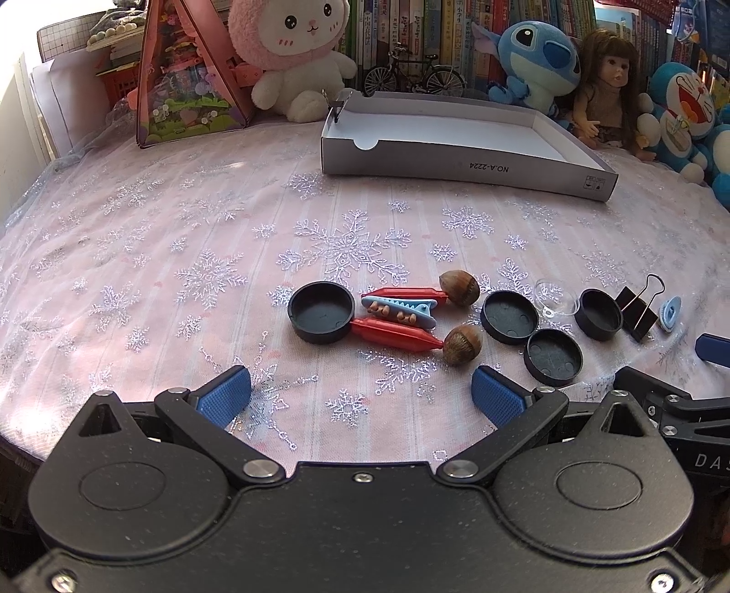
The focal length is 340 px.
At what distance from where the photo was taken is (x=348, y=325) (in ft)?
0.564

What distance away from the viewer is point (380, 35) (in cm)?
44.7

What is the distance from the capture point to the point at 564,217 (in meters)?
0.261

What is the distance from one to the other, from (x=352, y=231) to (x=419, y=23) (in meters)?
0.458

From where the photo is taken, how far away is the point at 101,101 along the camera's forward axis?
0.411 meters

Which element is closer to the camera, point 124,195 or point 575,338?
point 575,338

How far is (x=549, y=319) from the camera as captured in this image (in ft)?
0.598

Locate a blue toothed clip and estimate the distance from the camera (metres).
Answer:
[398,308], 0.173 metres

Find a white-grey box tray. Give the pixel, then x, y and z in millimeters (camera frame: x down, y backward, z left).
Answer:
(456,155), at (-119, -273, -81)

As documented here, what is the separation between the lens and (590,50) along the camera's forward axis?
0.336 metres

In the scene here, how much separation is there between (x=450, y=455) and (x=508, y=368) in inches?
2.25

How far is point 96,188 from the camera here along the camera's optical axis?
309 millimetres

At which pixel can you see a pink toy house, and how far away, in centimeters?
(187, 78), 35.2 centimeters

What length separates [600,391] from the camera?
0.468 feet

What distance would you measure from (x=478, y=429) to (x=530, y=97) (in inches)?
18.90

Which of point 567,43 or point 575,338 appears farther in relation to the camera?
point 567,43

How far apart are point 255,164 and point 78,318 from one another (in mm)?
224

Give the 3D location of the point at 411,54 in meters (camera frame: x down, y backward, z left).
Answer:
(-0.401, -0.470, -0.081)

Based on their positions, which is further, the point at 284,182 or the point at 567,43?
the point at 567,43

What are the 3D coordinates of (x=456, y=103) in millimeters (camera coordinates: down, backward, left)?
(-262, -410, -130)

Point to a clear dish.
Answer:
[555,295]
